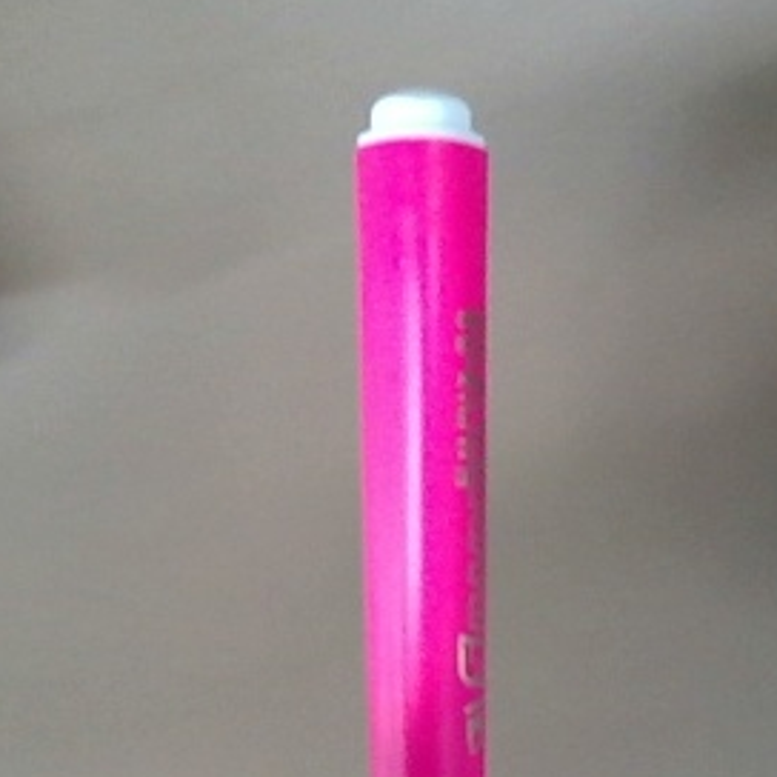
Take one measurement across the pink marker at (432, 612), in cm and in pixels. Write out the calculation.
True size ≈ 1.4 cm
Edges: (367, 612), (484, 612)
Apparent size = 484 − 367 = 117 px
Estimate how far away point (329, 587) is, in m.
0.334
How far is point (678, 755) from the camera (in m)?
0.338
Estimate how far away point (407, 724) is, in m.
0.135
